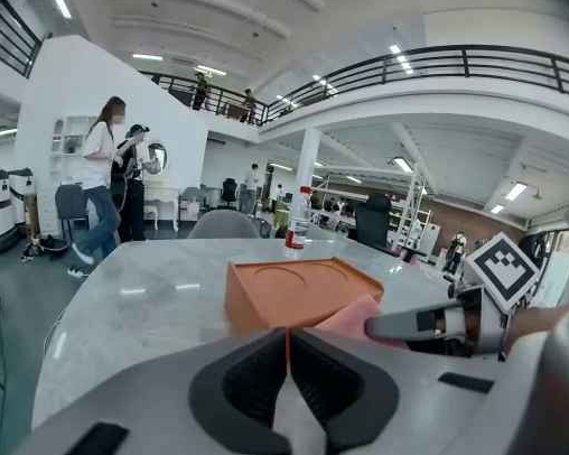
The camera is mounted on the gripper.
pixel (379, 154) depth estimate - 393.5 centimetres
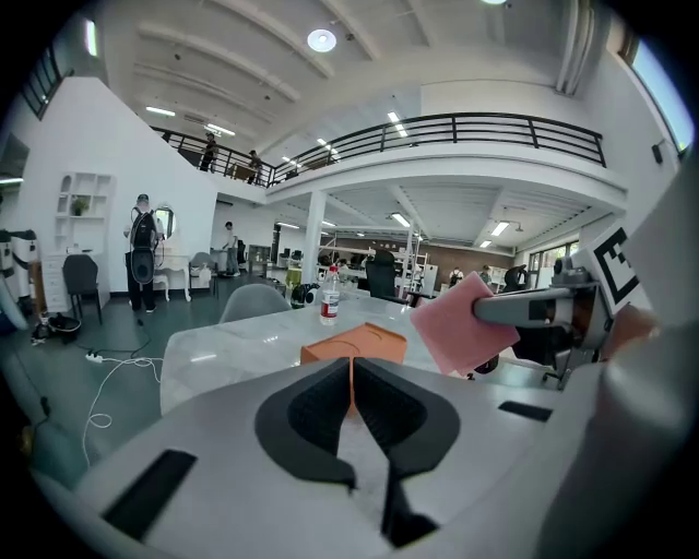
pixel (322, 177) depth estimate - 310.6 centimetres
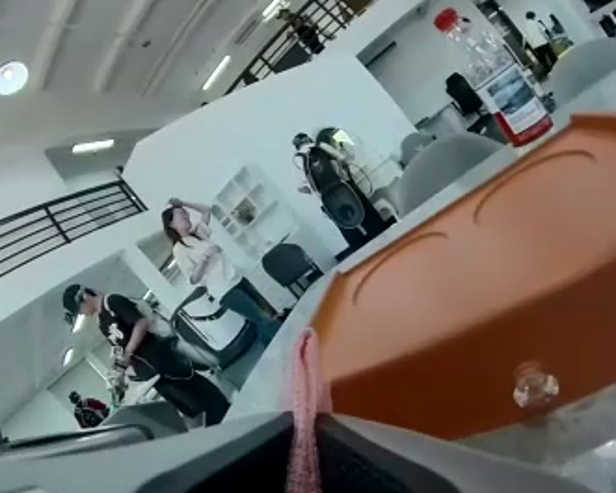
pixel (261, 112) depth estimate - 349.0 centimetres
